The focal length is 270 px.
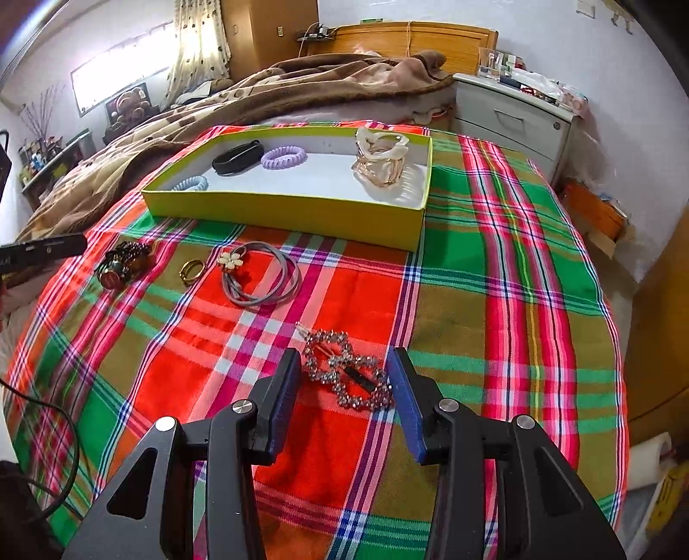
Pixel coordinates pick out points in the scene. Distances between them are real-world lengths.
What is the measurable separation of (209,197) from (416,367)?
188 mm

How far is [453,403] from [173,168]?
0.339 meters

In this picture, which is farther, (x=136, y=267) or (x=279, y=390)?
(x=136, y=267)

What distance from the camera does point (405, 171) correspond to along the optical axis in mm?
239

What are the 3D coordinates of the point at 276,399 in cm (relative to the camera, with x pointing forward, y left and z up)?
(8.3, 2.2, -3.7)

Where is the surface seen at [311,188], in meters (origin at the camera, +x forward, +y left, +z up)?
(0.224, 0.027, 0.090)

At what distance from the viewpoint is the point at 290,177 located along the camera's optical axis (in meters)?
0.241

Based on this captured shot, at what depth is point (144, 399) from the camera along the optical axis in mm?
109

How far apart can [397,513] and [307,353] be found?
0.089 metres

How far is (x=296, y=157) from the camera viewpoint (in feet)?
0.839

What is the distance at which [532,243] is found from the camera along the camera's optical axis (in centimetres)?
16.9

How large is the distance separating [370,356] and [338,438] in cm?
4.3

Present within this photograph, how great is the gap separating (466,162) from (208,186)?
0.290m

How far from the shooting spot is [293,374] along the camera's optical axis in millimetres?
104

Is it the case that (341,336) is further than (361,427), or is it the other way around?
(341,336)

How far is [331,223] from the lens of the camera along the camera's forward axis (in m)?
0.171

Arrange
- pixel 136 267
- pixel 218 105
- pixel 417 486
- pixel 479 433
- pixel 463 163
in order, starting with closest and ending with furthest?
pixel 479 433, pixel 417 486, pixel 136 267, pixel 463 163, pixel 218 105

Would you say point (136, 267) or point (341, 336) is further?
point (136, 267)

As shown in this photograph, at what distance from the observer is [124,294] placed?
0.163 m

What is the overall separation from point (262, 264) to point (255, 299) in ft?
0.095

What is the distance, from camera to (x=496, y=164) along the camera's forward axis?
25.6 cm

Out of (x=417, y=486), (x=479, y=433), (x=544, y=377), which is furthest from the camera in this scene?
(x=544, y=377)

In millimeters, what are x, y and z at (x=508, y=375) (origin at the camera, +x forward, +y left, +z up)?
(113, -86, -45)
